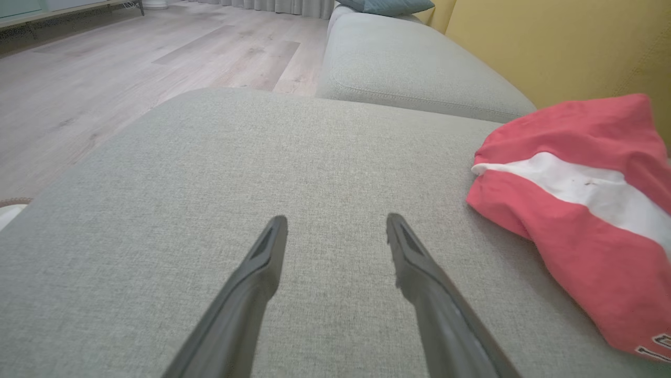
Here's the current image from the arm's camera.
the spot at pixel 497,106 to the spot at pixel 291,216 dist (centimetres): 61
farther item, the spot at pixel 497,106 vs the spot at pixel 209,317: spot at pixel 497,106
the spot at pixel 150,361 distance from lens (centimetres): 13
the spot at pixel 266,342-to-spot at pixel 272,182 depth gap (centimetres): 9
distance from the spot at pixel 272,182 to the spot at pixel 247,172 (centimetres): 3
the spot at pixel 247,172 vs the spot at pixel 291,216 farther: spot at pixel 247,172
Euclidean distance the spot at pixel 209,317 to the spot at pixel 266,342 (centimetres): 10
